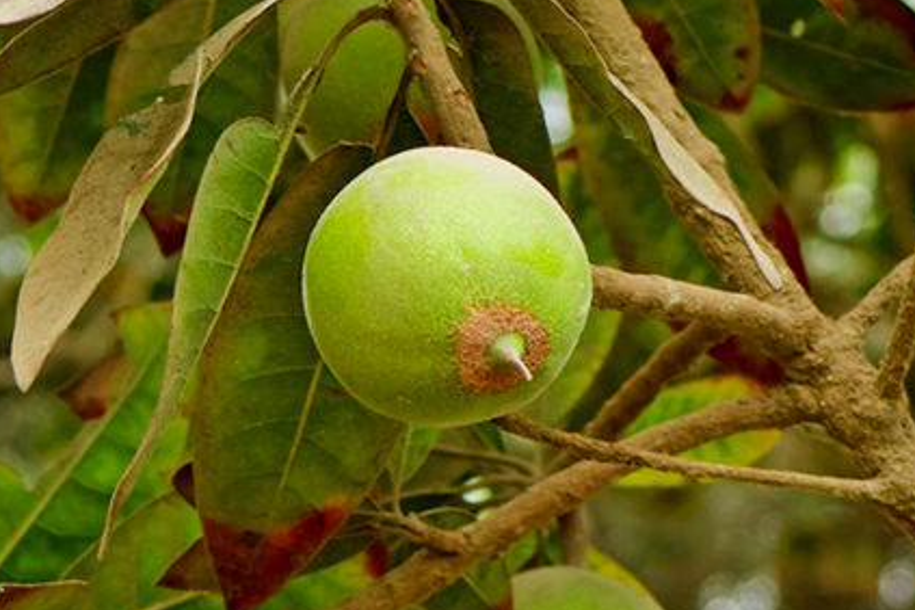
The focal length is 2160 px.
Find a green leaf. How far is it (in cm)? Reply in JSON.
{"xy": [280, 414], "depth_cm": 47.8}
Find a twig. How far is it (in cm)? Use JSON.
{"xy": [684, 463], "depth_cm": 45.0}
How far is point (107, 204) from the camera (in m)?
0.428
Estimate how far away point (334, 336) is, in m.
0.416
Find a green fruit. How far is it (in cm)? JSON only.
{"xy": [446, 286], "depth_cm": 40.3}
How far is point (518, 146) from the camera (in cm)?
48.7
